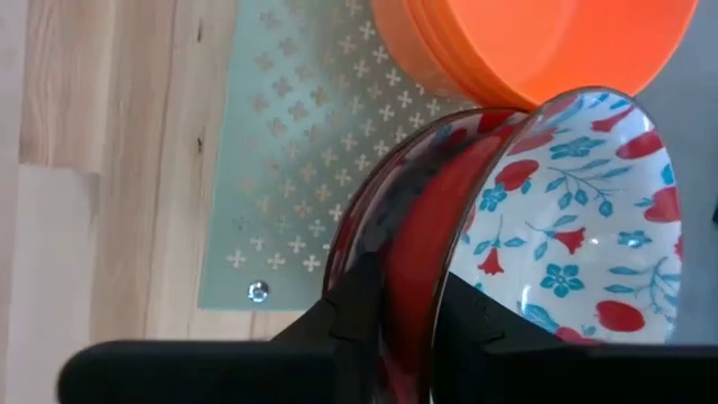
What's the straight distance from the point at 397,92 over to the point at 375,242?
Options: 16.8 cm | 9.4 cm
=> 9.4 cm
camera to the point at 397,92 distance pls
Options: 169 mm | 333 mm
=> 169 mm
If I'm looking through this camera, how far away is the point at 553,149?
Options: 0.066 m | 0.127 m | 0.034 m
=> 0.127 m
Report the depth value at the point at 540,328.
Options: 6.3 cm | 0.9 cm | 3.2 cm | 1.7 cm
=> 6.3 cm
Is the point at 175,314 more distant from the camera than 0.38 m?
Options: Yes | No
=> No
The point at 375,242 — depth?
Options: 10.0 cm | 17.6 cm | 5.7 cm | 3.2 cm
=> 10.0 cm
